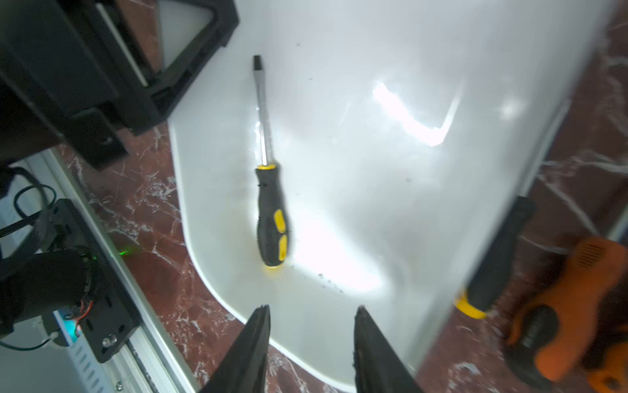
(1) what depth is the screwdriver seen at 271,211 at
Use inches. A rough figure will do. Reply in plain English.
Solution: From the lens, the screwdriver seen at 271,211 is about 7 in away.
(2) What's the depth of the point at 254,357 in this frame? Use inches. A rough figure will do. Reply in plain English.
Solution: The range from the camera to the point at 254,357 is 3 in.
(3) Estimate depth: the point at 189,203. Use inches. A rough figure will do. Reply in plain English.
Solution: The depth at the point at 189,203 is 6 in.
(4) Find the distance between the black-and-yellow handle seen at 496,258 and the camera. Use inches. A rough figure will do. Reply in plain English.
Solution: The distance from the camera to the black-and-yellow handle seen at 496,258 comes out to 6 in.
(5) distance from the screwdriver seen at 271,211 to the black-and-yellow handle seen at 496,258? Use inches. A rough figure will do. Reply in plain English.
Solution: The black-and-yellow handle seen at 496,258 lies at a distance from the screwdriver seen at 271,211 of about 7 in.
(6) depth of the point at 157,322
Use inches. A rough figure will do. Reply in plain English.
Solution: The point at 157,322 is at a depth of 10 in.
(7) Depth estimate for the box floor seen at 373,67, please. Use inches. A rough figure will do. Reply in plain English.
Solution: From the viewpoint of this photo, the box floor seen at 373,67 is 5 in away.
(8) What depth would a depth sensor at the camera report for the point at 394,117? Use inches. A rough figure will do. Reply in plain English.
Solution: From the lens, the point at 394,117 is about 6 in away.
